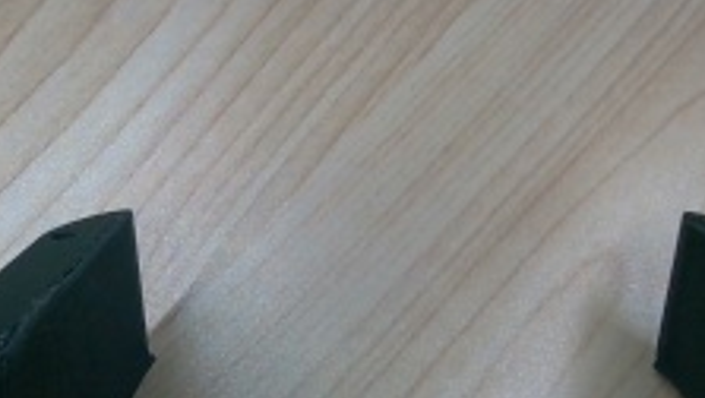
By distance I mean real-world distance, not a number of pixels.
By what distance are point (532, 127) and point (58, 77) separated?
8.9cm

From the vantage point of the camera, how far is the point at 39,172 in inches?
4.75

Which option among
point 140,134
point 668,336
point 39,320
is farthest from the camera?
point 140,134

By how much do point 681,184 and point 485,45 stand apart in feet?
0.147

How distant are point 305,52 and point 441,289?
5.5 centimetres

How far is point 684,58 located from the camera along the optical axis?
0.445 feet

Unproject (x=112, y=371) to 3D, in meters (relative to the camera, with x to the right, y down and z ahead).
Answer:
(-0.029, 0.021, 0.081)

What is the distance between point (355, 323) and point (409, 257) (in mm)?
15

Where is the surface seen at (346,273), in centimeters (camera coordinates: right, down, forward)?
(-0.1, 1.2, 11.2)

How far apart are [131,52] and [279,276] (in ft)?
0.184

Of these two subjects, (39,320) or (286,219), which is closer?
(39,320)

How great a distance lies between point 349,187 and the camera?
120 millimetres

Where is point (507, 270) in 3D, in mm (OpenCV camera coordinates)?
(25, 12, 112)

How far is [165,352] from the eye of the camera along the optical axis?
105 millimetres

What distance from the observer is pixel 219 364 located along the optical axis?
10.3 cm

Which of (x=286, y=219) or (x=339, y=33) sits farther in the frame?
(x=339, y=33)

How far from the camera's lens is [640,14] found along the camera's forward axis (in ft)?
0.464

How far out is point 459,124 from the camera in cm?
12.7

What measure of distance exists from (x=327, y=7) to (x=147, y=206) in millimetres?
55

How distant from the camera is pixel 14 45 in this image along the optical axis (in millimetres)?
135

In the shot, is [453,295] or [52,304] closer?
[52,304]

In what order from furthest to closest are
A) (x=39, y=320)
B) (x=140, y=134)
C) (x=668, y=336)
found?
1. (x=140, y=134)
2. (x=668, y=336)
3. (x=39, y=320)

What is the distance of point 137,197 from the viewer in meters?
0.118
